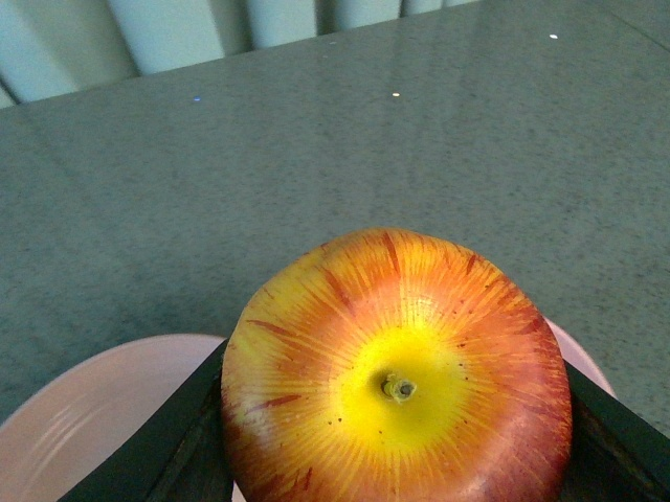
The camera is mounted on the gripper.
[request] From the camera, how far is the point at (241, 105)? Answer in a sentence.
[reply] The point at (241, 105) sits 413 mm from the camera.
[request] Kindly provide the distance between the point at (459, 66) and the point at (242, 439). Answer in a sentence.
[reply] The vector from the point at (459, 66) to the point at (242, 439) has a length of 478 mm.
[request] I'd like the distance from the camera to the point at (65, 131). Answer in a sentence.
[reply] Looking through the camera, the point at (65, 131) is about 388 mm away.
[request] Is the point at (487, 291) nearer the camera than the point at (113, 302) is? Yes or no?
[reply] yes
